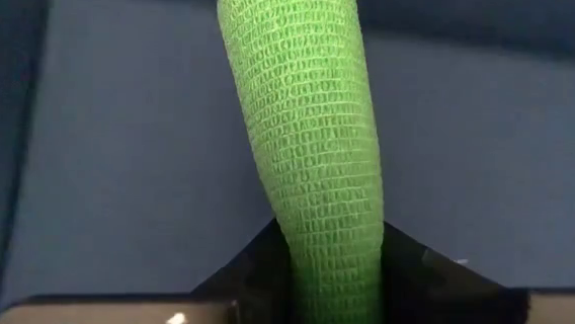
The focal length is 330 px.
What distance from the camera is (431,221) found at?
16.2 centimetres

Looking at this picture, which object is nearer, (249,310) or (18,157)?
(249,310)

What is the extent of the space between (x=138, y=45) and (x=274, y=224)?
0.126m

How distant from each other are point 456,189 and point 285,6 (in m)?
0.130

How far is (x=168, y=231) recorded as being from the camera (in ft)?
0.532

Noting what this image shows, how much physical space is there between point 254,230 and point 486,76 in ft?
0.455

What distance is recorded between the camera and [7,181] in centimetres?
15.2

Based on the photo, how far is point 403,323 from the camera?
0.067 m

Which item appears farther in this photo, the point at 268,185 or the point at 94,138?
the point at 94,138

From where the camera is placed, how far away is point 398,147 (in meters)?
0.162

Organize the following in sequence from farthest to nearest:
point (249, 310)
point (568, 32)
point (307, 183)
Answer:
point (568, 32) → point (307, 183) → point (249, 310)

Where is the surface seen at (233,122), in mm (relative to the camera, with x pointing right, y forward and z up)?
(-27, 163, 20)

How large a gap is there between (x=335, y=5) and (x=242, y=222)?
0.369 feet

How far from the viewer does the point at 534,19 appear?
0.140m

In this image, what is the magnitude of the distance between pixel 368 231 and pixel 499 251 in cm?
12.6

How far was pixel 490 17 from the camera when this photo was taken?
0.144 metres

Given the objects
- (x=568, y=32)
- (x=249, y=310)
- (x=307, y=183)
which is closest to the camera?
(x=249, y=310)

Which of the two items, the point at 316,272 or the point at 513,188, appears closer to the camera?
the point at 316,272

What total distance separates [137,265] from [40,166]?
69mm

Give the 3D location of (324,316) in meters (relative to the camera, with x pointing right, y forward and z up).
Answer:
(0.009, 0.077, -0.036)

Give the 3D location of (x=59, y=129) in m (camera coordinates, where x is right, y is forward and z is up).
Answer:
(-0.113, 0.162, 0.016)

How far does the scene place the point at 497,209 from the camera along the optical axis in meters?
0.162

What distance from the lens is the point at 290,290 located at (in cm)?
8.2
